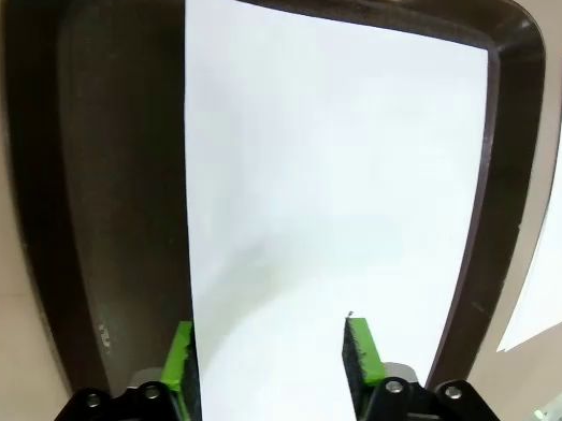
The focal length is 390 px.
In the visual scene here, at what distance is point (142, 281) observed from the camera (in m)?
0.18

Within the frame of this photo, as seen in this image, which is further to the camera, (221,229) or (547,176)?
(547,176)

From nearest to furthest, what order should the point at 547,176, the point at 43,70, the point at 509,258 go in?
the point at 43,70, the point at 509,258, the point at 547,176

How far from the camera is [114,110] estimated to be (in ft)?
0.49

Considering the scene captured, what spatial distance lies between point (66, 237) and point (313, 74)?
0.451 feet

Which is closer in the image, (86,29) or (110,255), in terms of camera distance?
(86,29)

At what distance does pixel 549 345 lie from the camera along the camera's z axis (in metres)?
0.40

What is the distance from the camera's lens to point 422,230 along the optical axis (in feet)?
0.76

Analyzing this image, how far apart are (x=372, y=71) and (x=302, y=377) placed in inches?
7.57

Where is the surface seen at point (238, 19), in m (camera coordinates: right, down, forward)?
(-0.018, -0.083, 0.154)

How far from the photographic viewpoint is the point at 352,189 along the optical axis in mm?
203

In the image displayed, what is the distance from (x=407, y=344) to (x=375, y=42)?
0.21 metres

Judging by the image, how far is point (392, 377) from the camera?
104 millimetres

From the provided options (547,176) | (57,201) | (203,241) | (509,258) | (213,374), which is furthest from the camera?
(547,176)

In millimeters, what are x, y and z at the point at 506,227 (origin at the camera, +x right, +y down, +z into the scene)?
(156, 11, 238)

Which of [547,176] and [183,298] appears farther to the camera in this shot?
[547,176]

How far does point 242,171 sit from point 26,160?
97 mm

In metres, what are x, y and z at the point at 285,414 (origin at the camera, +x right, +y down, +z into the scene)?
(0.004, 0.145, 0.251)

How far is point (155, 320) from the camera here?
0.19 meters

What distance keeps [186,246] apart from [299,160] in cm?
6.9

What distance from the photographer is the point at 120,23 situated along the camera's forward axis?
0.455 feet

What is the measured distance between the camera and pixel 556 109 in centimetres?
25.3

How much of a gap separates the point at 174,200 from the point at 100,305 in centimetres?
6.8
